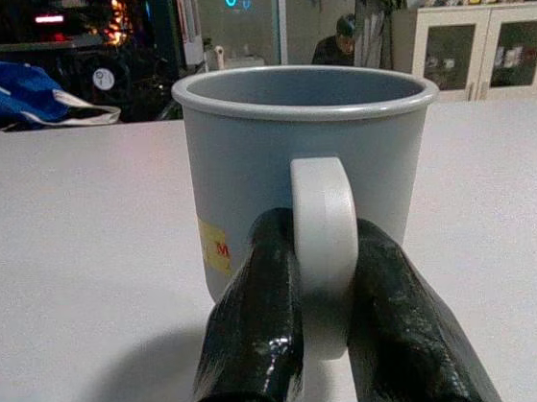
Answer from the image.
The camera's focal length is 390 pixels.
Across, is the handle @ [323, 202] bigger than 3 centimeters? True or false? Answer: false
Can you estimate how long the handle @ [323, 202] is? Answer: Maybe 4.4 centimeters.
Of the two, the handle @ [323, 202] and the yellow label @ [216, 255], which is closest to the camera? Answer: It's the handle.
